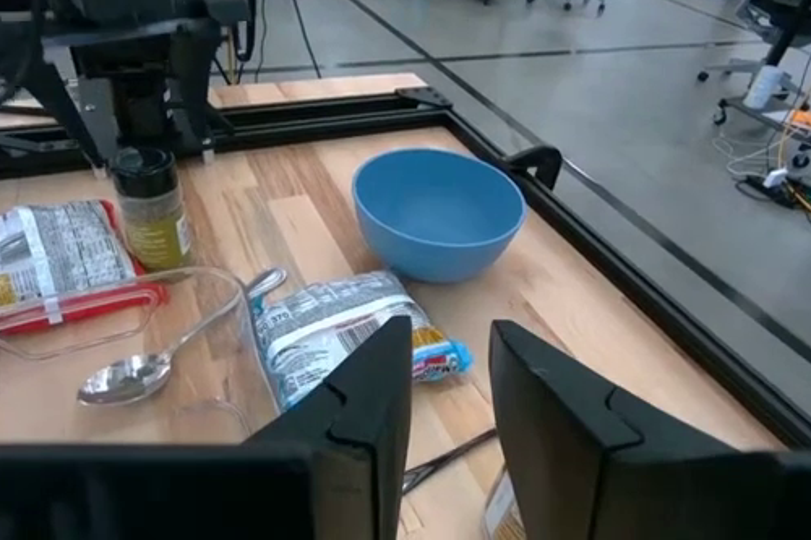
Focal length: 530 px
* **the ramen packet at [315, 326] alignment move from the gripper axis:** 3 in left / 5 in down
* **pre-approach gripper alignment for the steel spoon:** 8 in left / 6 in down
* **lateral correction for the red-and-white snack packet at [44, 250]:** Left
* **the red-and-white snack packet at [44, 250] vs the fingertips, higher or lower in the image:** Higher
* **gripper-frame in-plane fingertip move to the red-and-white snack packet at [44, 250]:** 11 in left / 3 in down
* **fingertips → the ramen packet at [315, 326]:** 10 in
